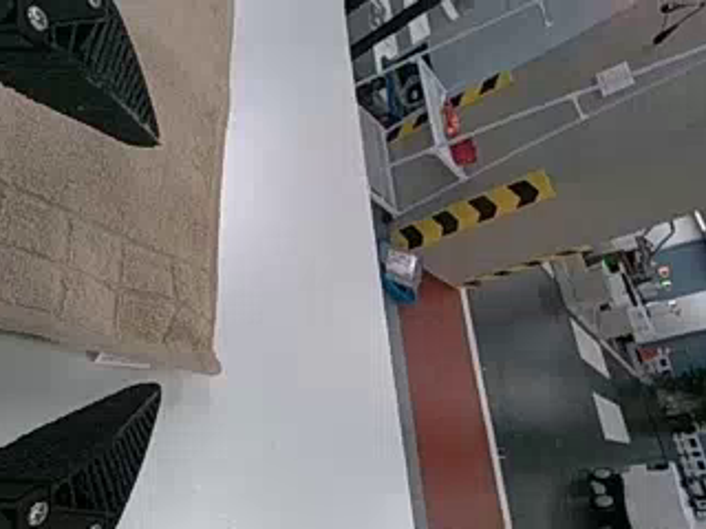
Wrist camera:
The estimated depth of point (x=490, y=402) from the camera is 293.7cm.
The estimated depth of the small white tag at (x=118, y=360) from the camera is 22.9cm.
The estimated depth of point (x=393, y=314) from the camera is 224.3cm.
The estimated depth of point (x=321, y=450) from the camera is 33.6cm.
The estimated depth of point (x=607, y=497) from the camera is 406.3cm.
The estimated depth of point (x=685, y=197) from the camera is 220.9cm.
